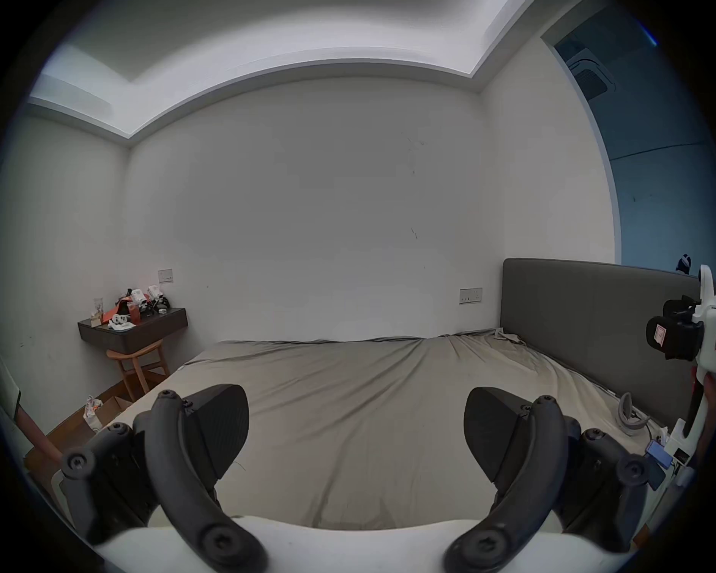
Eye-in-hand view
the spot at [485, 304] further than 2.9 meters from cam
nope
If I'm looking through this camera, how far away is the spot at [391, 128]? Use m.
1.12 meters
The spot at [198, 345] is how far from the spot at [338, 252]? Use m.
1.25 meters
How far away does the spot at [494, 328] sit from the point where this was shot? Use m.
1.33 meters
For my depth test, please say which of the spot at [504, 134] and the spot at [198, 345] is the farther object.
the spot at [198, 345]
